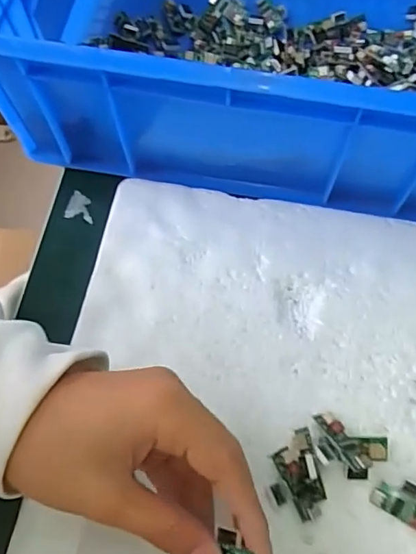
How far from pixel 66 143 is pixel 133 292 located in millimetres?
124

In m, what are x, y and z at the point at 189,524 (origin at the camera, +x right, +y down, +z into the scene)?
(-0.009, 0.115, 0.242)

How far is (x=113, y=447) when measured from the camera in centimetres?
22.7

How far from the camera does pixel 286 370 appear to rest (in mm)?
321

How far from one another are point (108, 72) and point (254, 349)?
0.19 meters

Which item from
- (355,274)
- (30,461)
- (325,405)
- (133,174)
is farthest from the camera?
(133,174)

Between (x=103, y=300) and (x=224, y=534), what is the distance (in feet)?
0.52

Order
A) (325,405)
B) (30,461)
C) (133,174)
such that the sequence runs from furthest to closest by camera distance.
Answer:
(133,174) → (325,405) → (30,461)

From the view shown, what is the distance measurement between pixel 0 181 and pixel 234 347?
1.09 m

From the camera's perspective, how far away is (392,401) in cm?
31.6

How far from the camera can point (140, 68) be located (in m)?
0.27

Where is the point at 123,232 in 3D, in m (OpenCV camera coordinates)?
(-0.061, -0.033, 0.360)

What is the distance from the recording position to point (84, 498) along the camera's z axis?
0.23 meters

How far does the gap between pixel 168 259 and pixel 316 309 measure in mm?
107

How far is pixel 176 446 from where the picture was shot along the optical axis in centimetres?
23.2

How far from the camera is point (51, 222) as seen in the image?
37.9 centimetres

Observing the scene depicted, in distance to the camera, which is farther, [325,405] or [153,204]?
[153,204]

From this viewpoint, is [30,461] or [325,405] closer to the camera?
[30,461]

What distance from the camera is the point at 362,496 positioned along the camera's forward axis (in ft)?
0.96

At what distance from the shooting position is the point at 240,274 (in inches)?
13.60

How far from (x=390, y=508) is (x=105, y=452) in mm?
170

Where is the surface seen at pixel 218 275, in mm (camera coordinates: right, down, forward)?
(7, -2, 345)

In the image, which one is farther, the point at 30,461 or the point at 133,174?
the point at 133,174
